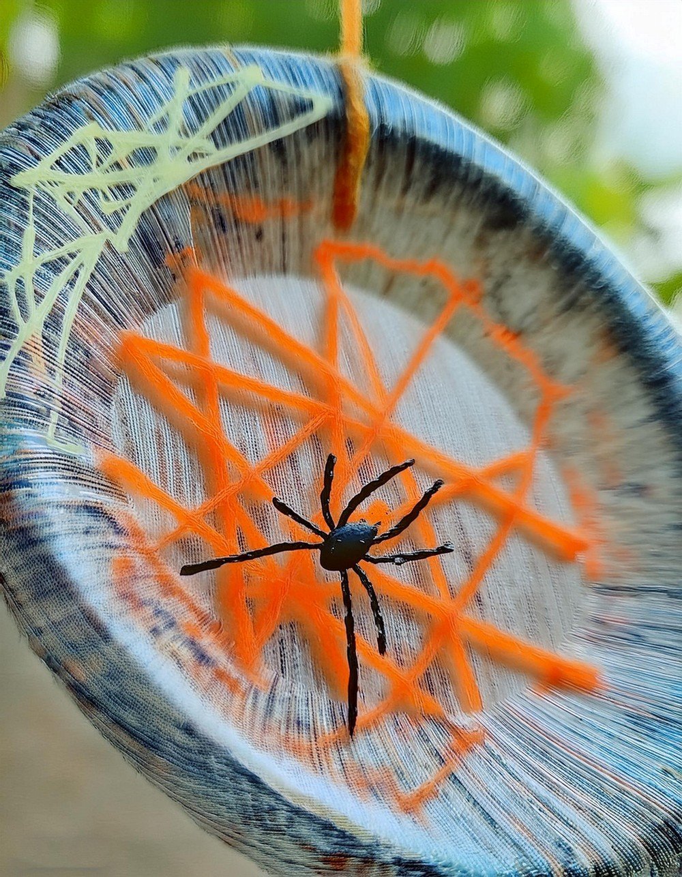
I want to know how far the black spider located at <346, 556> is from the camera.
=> 234 millimetres.
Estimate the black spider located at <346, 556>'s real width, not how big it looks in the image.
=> 65 millimetres.
